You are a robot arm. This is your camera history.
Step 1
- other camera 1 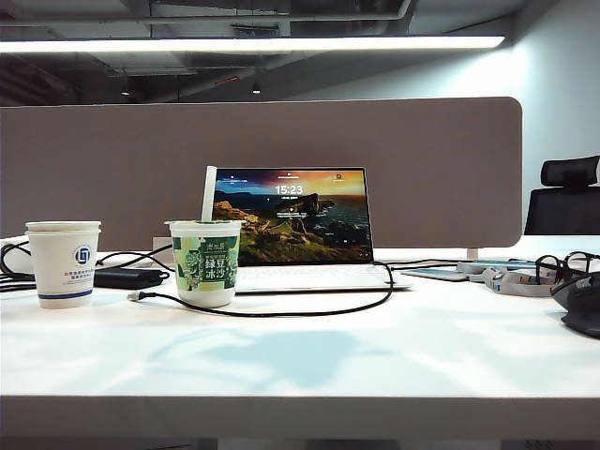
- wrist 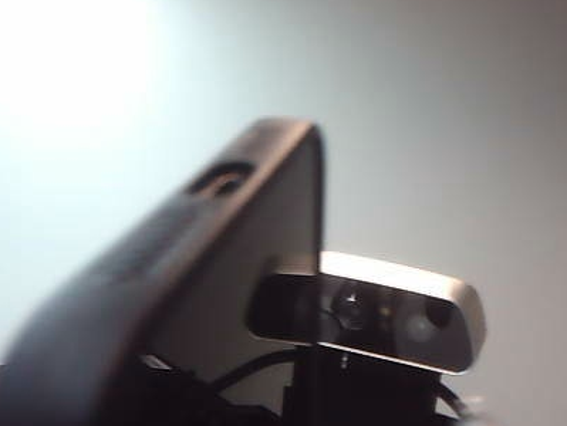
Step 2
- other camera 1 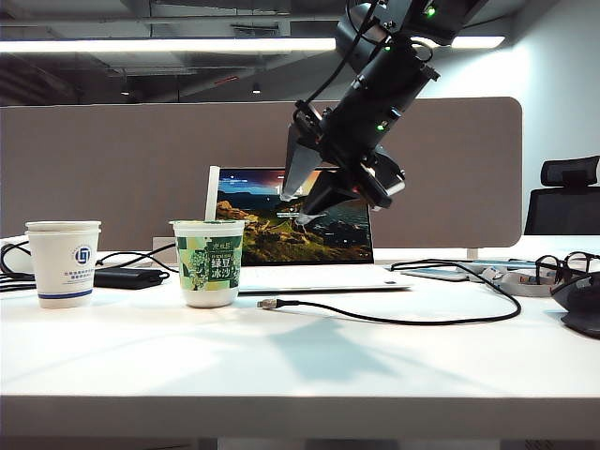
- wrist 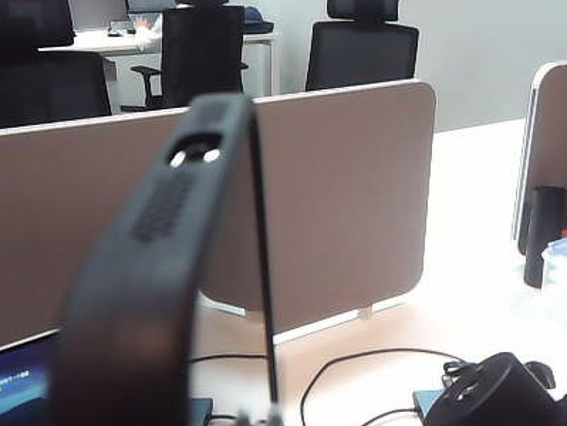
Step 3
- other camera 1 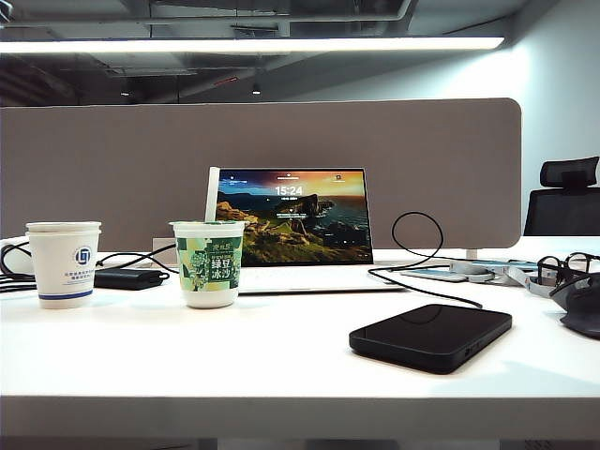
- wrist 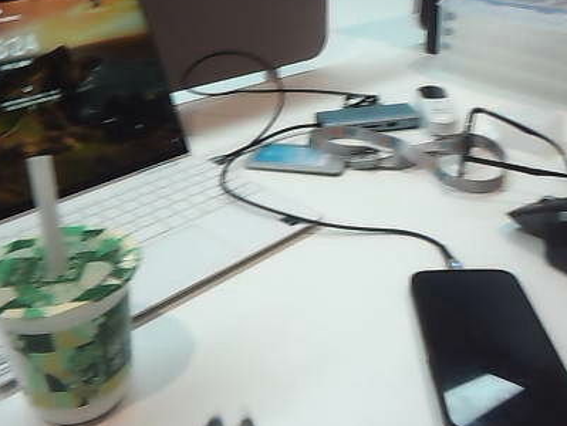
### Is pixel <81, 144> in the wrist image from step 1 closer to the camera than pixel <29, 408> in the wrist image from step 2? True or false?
False

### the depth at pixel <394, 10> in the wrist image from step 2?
Roughly 255cm

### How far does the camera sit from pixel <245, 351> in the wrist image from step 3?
Roughly 45cm

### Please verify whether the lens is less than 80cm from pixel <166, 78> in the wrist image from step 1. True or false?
False

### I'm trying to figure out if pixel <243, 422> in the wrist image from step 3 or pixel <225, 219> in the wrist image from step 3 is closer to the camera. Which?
Pixel <243, 422> in the wrist image from step 3

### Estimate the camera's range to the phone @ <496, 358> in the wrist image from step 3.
Roughly 41cm

